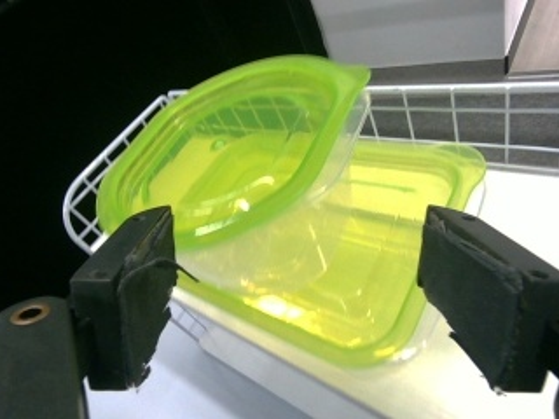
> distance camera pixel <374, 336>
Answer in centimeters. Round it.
14 centimeters
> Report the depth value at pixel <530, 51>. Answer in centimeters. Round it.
150 centimeters
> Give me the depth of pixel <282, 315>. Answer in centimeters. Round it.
16 centimeters
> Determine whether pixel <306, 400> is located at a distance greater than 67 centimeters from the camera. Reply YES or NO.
NO
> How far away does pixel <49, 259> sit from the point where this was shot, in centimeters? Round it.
108 centimeters
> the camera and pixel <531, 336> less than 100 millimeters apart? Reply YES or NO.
YES
